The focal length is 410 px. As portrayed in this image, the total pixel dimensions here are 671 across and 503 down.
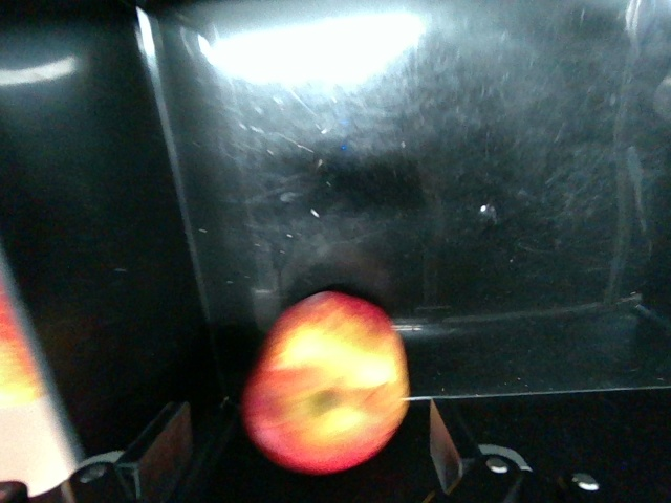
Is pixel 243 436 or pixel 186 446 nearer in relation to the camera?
pixel 186 446

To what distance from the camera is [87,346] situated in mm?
141

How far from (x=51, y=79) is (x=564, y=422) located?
0.274 m

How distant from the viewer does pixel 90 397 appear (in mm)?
142

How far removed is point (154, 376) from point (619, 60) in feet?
0.788

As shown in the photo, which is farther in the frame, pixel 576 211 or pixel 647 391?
pixel 647 391

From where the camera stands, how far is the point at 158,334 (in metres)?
0.181

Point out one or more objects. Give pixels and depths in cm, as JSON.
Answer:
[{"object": "apple", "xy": [327, 380], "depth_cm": 17.5}]

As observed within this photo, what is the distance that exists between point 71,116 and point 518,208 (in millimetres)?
187

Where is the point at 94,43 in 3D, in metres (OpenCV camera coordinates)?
(-0.090, -0.078, 0.148)

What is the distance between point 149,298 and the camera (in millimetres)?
175

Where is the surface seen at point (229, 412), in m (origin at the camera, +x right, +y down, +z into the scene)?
(-0.064, 0.091, 0.236)

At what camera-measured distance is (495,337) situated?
0.219 metres

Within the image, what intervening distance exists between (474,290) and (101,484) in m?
0.173

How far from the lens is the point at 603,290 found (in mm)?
206

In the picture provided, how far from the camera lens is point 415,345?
22.2 centimetres

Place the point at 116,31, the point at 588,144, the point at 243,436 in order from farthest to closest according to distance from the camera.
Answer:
the point at 243,436, the point at 588,144, the point at 116,31

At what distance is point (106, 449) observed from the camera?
0.149 meters
